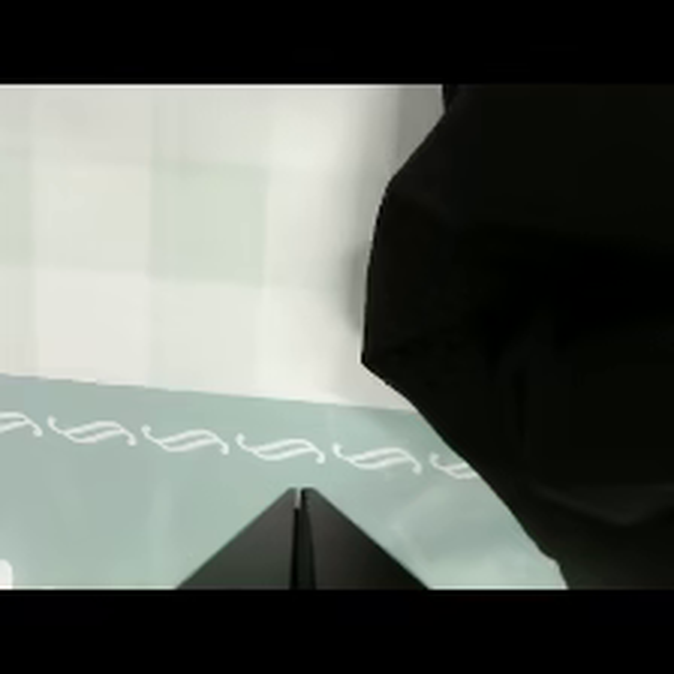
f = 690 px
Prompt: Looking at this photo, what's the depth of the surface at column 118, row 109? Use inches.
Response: 9.1

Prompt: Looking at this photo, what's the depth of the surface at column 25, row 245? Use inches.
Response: 9.7

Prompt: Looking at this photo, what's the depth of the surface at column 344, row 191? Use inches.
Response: 9.3

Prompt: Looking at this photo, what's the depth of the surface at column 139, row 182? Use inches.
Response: 9.4

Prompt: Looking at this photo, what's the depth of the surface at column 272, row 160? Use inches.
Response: 9.2

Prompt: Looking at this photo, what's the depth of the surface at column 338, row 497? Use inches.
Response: 10.5

